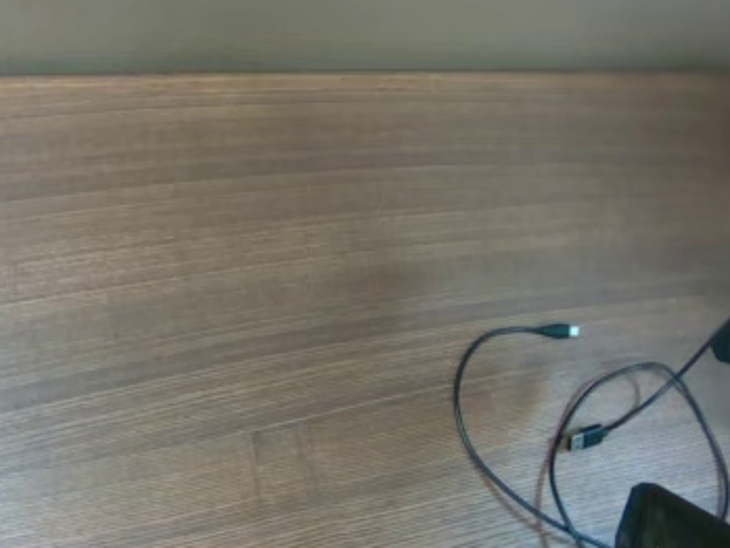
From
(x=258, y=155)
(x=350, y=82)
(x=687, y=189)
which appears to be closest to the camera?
(x=258, y=155)

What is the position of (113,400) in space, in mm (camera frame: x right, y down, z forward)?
(-152, 77, 399)

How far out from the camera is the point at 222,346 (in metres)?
0.44

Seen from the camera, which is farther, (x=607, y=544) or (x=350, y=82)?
(x=350, y=82)

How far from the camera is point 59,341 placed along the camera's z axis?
403 millimetres

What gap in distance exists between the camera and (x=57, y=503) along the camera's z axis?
365 millimetres

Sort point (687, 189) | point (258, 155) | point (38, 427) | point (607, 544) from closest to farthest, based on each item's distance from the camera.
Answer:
1. point (38, 427)
2. point (607, 544)
3. point (258, 155)
4. point (687, 189)

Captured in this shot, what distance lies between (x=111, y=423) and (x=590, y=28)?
20.74 inches

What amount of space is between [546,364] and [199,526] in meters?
0.27

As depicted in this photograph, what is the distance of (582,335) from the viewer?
53.1cm

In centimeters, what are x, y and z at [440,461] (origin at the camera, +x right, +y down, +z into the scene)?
(4.8, 12.2, 45.0)

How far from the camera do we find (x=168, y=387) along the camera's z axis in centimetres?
41.3

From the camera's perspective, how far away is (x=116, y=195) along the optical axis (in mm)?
457

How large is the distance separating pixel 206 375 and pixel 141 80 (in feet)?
0.78

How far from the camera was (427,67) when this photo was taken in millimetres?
615

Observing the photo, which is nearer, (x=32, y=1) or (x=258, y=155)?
(x=32, y=1)

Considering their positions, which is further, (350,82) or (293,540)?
(350,82)

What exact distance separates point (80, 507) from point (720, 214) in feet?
1.91

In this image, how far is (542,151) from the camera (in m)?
0.60

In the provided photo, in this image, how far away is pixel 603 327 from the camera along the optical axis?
1.772 feet

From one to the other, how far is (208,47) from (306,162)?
0.12 m

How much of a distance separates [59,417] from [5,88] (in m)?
0.24

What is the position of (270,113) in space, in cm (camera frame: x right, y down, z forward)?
(-7.5, -12.6, 52.8)
